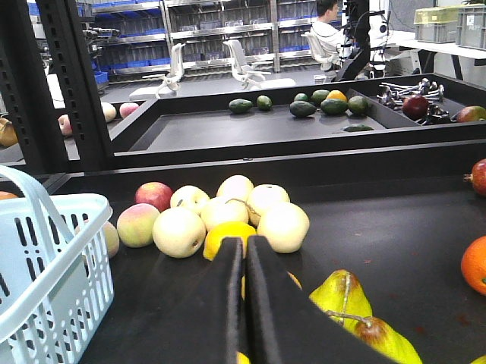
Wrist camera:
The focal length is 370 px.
[request] Work out which of the basket at (56, 284) and the apple at (179, 229) is closer to the camera.
[reply] basket
[request] Any idea how wide the apple at (179, 229) is? Use cm. Leave out the unit.
[reply] 8.5
